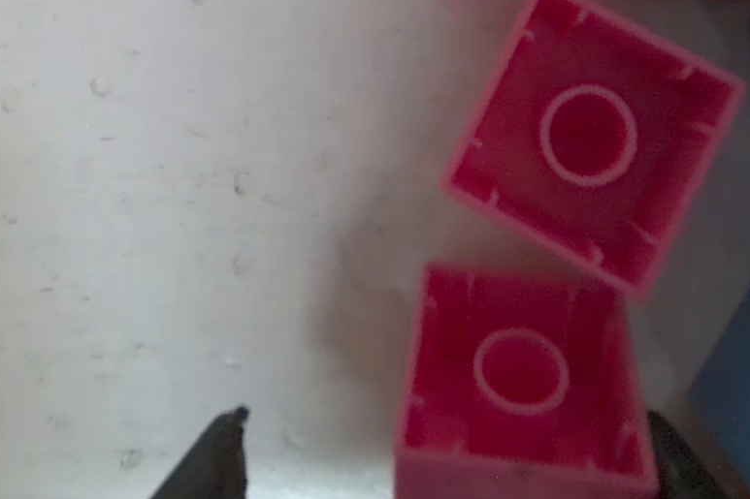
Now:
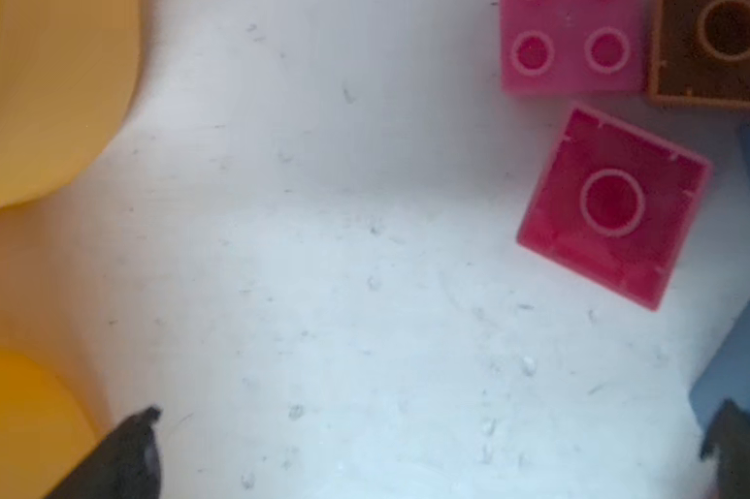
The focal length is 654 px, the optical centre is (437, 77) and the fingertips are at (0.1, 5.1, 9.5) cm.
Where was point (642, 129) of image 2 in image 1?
[622, 28]
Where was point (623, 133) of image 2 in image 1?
[605, 27]
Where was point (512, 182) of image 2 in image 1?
[441, 109]
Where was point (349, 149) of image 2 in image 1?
[197, 73]
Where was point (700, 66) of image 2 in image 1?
out of view
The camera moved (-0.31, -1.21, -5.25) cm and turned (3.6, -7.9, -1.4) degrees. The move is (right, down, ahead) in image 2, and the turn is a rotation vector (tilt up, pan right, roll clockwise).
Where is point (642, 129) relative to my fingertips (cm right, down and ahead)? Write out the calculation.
In image 1: (622, 28)
Lens distortion: small
Corrected for the turn = (622, 28) rotated by (-3.6, 7.9, 1.4) degrees = (724, 74)
Shift in x = 724 - 642 = 82 px
Pixels from centre = 724 - 437 = 287 px
Depth = (focal length * move right - pixels from centre * move ahead) / shift = (654 * (-0.31) - 287 * (-5.25)) / 82 = (-202.74 - (-1506.75)) / 82 = 1304.01 / 82 = 15.9 cm
Right of the camera = (x - centre x) * depth / focal length = (642 - 437) * 15.9 / 654 = 5.0 cm
Down from the camera = (y - centre y) * depth / focal length = (129 - 77) * 15.9 / 654 = 1.3 cm
Offset = (right, down, depth) - fingertips = (5.0, 1.3, 15.9) - (0.1, 5.1, 9.5) = (4.9, -3.8, 6.4) cm
Between the fingers? no
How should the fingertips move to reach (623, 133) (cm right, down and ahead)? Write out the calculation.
In image 1: (605, 27)
Lens distortion: small
Corrected for the turn = (605, 27) rotated by (-3.6, 7.9, 1.4) degrees = (705, 72)
Shift in x = 705 - 623 = 82 px
Pixels from centre = 705 - 437 = 268 px
Depth = (focal length * move right - pixels from centre * move ahead) / shift = (654 * (-0.31) - 268 * (-5.25)) / 82 = (-202.74 - (-1407)) / 82 = 1204.26 / 82 = 14.7 cm
Right of the camera = (x - centre x) * depth / focal length = (623 - 437) * 14.7 / 654 = 4.2 cm
Down from the camera = (y - centre y) * depth / focal length = (133 - 77) * 14.7 / 654 = 1.3 cm
Offset = (right, down, depth) - fingertips = (4.2, 1.3, 14.7) - (0.1, 5.1, 9.5) = (4.1, -3.8, 5.2) cm
Between the fingers? no
